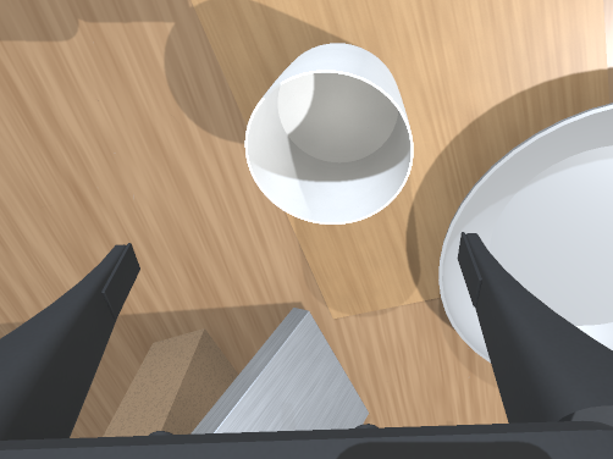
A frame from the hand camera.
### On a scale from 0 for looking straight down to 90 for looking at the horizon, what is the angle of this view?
35°

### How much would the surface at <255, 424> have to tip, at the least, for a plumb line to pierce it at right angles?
59°

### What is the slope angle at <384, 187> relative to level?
88°

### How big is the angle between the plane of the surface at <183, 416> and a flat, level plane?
90°

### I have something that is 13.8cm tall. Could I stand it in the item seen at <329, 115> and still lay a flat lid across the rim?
nope

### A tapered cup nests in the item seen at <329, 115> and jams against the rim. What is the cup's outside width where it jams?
7.9cm

